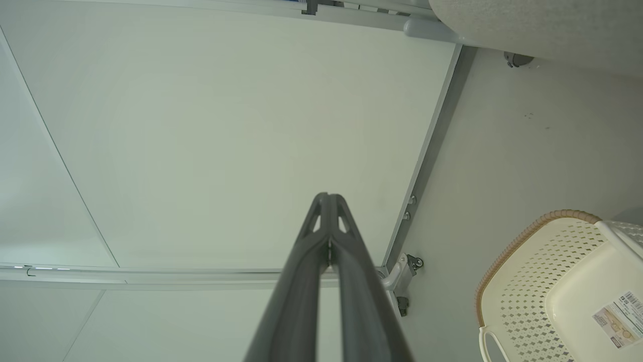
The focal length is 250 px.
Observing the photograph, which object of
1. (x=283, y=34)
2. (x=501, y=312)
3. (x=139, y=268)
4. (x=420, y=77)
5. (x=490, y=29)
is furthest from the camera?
(x=139, y=268)

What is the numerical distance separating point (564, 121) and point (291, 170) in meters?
0.681

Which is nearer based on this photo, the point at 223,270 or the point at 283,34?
the point at 283,34

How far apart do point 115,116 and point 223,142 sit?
12.03 inches

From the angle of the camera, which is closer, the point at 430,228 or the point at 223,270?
the point at 430,228

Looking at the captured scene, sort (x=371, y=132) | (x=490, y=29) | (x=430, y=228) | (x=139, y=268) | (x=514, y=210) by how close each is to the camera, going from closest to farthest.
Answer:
(x=490, y=29), (x=514, y=210), (x=371, y=132), (x=430, y=228), (x=139, y=268)

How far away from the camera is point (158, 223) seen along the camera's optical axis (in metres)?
0.910

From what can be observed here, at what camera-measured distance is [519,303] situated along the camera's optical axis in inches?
17.50

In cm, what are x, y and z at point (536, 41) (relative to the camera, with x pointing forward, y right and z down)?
(22.0, 20.3, -13.0)

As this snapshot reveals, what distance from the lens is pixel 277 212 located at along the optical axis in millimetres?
920

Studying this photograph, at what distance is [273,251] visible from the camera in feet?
3.386

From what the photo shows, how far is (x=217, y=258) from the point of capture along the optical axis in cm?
102.9

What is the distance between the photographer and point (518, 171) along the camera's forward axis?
543mm

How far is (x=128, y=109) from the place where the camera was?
26.84 inches

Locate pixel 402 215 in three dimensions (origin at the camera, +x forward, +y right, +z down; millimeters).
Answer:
(970, 324, 139)

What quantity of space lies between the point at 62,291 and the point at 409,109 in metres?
1.432

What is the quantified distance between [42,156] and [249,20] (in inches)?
30.17

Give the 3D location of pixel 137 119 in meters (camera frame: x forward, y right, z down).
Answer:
(0.700, -0.527, -0.175)

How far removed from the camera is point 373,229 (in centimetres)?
100.4

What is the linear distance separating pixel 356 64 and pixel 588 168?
536 mm

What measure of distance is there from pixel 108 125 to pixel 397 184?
934mm

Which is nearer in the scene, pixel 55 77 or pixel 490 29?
pixel 490 29

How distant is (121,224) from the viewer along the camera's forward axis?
35.55 inches
